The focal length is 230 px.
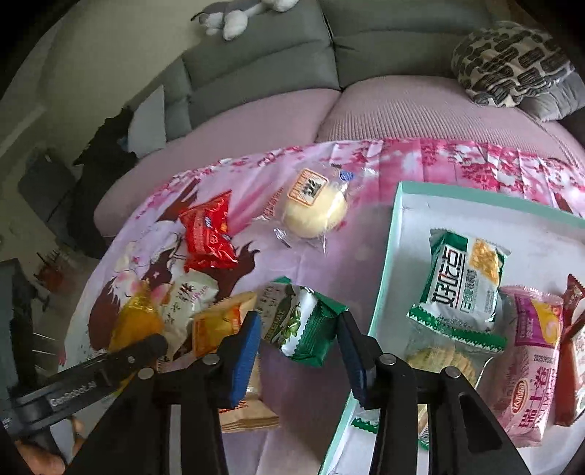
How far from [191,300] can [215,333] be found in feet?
0.227

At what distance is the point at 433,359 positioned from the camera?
0.092 m

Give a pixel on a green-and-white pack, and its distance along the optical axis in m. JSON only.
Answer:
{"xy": [464, 285], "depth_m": 0.108}

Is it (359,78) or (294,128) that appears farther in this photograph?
(359,78)

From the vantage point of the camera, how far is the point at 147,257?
0.282m

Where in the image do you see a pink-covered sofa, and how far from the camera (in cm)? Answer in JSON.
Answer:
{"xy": [366, 113], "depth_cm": 36.8}

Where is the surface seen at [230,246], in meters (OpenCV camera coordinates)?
(-0.070, -0.011, 0.233)

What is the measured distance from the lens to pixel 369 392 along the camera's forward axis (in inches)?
2.38

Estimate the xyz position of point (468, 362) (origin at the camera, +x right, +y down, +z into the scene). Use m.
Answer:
(0.091, 0.056, 0.082)

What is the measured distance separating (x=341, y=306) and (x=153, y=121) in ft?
4.522

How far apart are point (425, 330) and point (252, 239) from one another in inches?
7.26

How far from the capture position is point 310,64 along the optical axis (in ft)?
2.098

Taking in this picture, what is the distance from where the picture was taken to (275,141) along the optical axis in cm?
45.4

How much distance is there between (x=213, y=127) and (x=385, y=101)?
2.090 feet

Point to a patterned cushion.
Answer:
(512, 62)

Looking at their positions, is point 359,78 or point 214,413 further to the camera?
point 359,78

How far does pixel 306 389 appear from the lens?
132 millimetres

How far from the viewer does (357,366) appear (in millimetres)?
71

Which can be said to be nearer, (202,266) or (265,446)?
(265,446)

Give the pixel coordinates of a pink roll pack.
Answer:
(534,369)

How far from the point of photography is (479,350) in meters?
0.087
